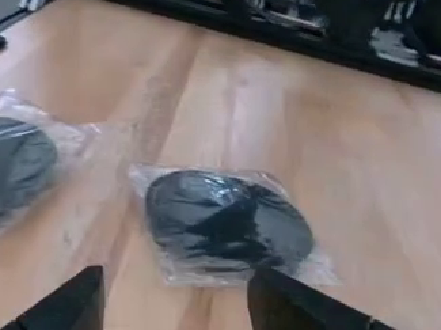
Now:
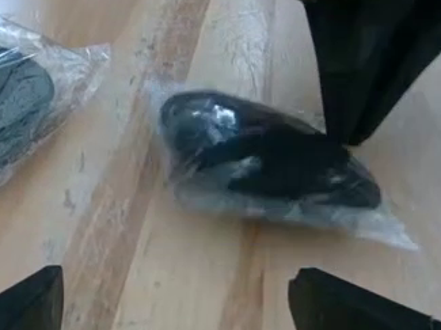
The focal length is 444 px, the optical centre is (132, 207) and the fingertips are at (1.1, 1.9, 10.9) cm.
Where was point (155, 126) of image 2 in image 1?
[136, 188]
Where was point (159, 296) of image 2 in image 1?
[133, 308]
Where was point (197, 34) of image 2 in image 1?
[172, 117]
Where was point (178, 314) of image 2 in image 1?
[147, 322]
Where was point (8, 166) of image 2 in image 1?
[23, 208]
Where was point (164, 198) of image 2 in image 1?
[140, 240]
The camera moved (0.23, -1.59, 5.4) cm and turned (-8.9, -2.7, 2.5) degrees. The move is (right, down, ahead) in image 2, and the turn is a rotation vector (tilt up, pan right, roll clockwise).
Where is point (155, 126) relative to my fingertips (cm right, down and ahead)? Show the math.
In image 1: (136, 188)
Lens distortion: small
Without the rotation = (136, 188) rotated by (8.9, 2.7, -2.5) degrees = (155, 117)
Shift in y = 117 - 126 = -9 px, too small to triangulate
Depth ≈ 21.1 cm
Right of the camera = (x - centre x) * depth / focal length = (155 - 132) * 21.1 / 444 = 1.1 cm
Down from the camera = (y - centre y) * depth / focal length = (126 - 207) * 21.1 / 444 = -3.8 cm
From the fingertips = (right, down, depth) - fingertips = (1.1, -3.8, 21.1) - (1.1, 1.9, 10.9) = (0.0, -5.7, 10.2) cm
Between the fingers? no
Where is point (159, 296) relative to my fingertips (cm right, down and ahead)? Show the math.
In image 1: (133, 308)
Lens distortion: small
Without the rotation = (133, 308) rotated by (8.9, 2.7, -2.5) degrees = (157, 237)
Shift in y = 237 - 296 = -59 px
Pixels from centre = 237 - 207 = 30 px
Depth = (focal length * move down - pixels from centre * move ahead) / shift = (444 * (-1.59) - 30 * 5.4) / (-59) = (-705.96 - 162) / (-59) = -867.96 / (-59) = 14.7 cm
Right of the camera = (x - centre x) * depth / focal length = (159 - 132) * 14.7 / 444 = 0.9 cm
Down from the camera = (y - centre y) * depth / focal length = (296 - 207) * 14.7 / 444 = 2.9 cm
From the fingertips = (right, down, depth) - fingertips = (0.9, 2.9, 14.7) - (1.1, 1.9, 10.9) = (-0.2, 1.0, 3.8) cm
Between the fingers? no
